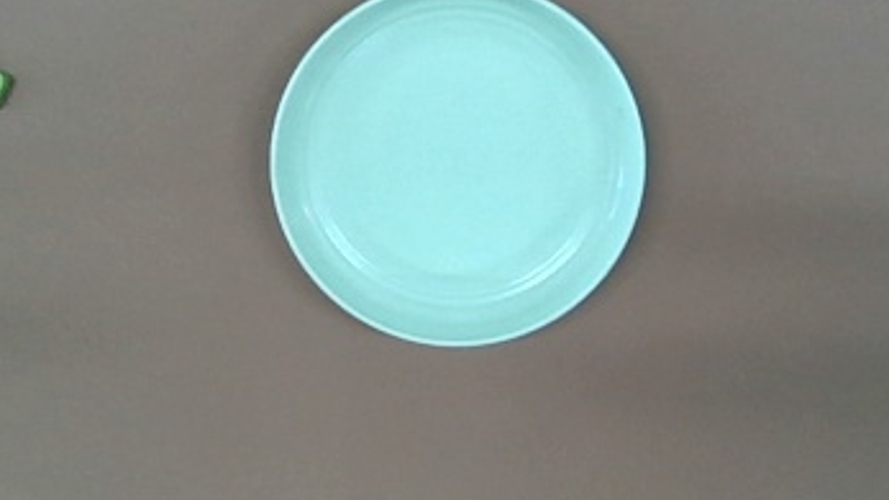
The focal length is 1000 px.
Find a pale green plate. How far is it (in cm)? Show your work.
Pixel: (457, 162)
Opposite edges: (270, 164), (646, 164)
Size in pixels = 646 − 270 = 376 px
Physical size ≈ 20.0 cm
Depth = focal length × physical size ÷ size in pixels = 1000 × 20.0 ÷ 376 = 53.2 cm
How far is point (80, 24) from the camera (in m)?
0.534
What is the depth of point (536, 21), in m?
0.512
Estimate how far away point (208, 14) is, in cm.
53.2
